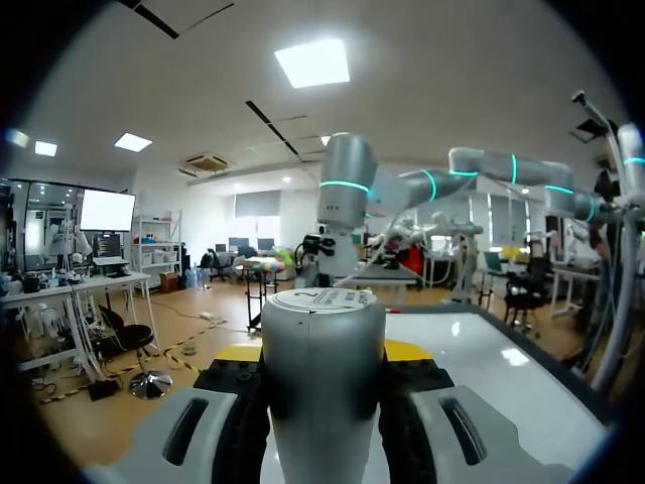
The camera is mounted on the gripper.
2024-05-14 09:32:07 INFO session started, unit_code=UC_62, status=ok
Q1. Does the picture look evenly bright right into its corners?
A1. No, the corners are dark

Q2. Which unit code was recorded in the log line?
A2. The log line recorded the unit code UC_62.

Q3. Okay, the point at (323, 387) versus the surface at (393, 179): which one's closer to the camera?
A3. the point at (323, 387)

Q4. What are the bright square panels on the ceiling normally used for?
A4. Lighting the room

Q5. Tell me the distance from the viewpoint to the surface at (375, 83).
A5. 65.5 in

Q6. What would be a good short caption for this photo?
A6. Gripper's view of a robotics lab

